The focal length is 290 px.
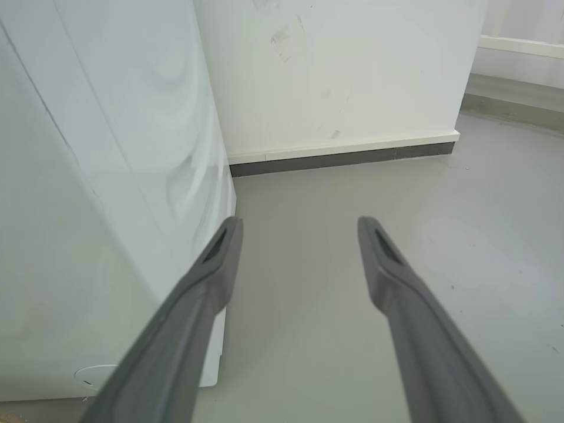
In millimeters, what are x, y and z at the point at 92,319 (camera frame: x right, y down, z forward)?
(-184, 106, 286)

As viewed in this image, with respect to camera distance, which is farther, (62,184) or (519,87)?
(519,87)

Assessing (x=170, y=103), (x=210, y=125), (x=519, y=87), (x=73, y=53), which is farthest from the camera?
(x=519, y=87)

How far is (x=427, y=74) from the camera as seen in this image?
728mm

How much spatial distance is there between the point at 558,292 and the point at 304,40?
2.485 ft

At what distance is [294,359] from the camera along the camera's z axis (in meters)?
0.47

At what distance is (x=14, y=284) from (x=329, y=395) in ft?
1.33

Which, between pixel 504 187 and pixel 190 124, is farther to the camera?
pixel 504 187

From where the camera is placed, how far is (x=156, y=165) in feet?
0.99

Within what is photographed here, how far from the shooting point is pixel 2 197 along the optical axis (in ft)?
0.61

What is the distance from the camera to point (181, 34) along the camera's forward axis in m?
0.45

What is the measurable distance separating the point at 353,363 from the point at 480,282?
1.017ft

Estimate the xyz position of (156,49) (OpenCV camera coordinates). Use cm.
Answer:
(-14.4, -18.6, 33.3)

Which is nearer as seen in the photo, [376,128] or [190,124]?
[190,124]

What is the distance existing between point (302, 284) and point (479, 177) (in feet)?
2.03

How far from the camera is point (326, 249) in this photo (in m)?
0.65

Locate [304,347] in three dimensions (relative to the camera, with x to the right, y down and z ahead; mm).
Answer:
(37, 228, 485)

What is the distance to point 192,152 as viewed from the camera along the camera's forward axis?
0.44m

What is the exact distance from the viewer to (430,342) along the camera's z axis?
0.211 feet

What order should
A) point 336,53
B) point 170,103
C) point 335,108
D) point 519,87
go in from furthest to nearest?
point 519,87, point 335,108, point 336,53, point 170,103

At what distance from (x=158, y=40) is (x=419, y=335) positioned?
40.4cm

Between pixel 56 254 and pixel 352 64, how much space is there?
2.365 ft

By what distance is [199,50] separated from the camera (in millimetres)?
570
